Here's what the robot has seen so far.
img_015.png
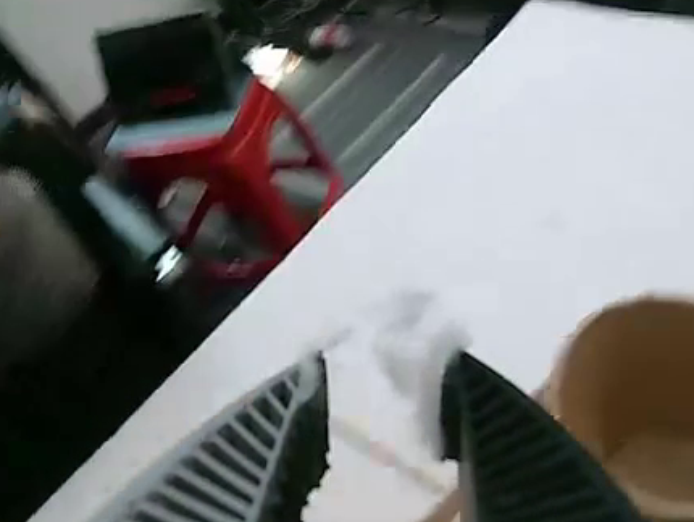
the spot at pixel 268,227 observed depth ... 4.7 feet
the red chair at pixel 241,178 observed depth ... 4.4 feet
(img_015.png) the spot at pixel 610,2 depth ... 6.0 feet
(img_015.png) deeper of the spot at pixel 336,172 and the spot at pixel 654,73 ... The spot at pixel 336,172
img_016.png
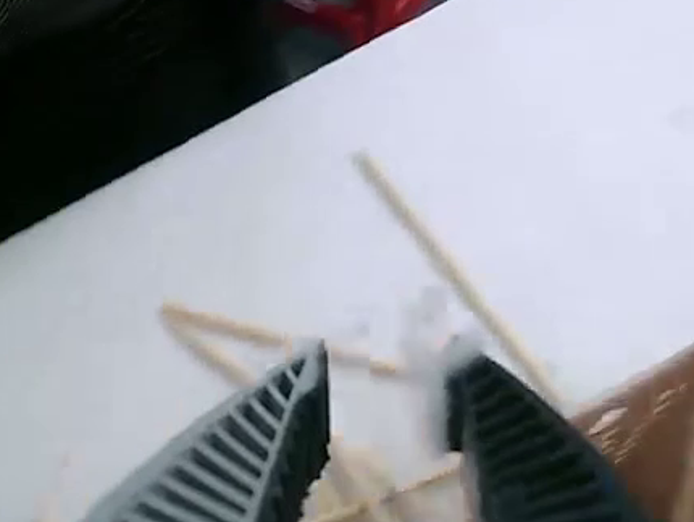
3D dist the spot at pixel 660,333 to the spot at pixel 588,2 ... 0.8 feet
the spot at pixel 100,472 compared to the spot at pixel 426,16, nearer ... The spot at pixel 100,472
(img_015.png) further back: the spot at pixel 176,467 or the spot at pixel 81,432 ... The spot at pixel 81,432
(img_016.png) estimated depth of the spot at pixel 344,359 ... 1.2 feet
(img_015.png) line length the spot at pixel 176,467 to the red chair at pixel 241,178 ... 4.1 feet
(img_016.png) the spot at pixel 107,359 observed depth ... 1.3 feet
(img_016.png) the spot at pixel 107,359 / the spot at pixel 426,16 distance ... 1.0 feet
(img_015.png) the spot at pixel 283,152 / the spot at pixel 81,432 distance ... 3.8 feet
